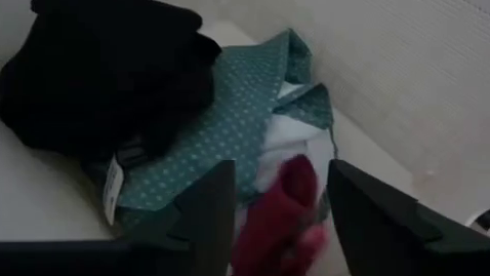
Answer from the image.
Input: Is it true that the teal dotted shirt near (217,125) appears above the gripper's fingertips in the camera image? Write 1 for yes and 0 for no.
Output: 1.
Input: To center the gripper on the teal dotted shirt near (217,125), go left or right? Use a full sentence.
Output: To bring the tool in line with the teal dotted shirt near (217,125), nudge it left.
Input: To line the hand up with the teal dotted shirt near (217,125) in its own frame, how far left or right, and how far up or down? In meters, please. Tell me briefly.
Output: Move 0.038 m to the left and 0.040 m down.
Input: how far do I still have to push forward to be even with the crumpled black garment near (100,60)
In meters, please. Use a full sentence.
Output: Along the gripper's pointing direction, the crumpled black garment near (100,60) lies ahead of the fingertips by 0.122 m.
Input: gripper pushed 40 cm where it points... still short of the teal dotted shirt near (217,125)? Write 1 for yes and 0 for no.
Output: 0
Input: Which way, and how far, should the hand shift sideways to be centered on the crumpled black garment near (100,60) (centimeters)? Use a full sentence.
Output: To be in line with the crumpled black garment near (100,60), the fingertips should slide 11.1 cm to the left.
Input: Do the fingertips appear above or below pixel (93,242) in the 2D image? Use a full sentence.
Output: The fingertips appear above pixel (93,242) in the 2D image.
